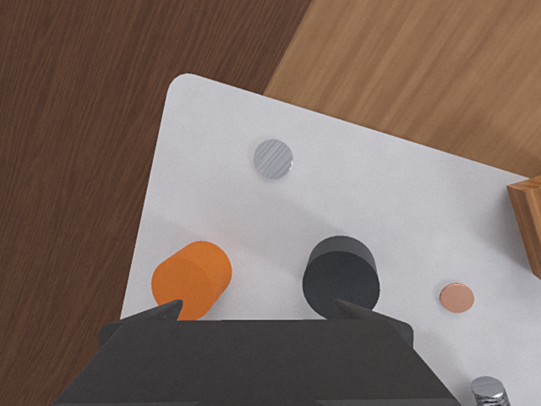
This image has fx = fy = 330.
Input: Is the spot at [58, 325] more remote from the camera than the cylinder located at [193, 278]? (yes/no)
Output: Yes.
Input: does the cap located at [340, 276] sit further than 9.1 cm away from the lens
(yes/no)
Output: Yes.
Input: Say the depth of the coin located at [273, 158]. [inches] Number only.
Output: 8.0
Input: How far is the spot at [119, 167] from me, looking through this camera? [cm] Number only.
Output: 118.5
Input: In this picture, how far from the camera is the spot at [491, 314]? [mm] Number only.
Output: 194
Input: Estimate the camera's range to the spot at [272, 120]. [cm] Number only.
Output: 20.0
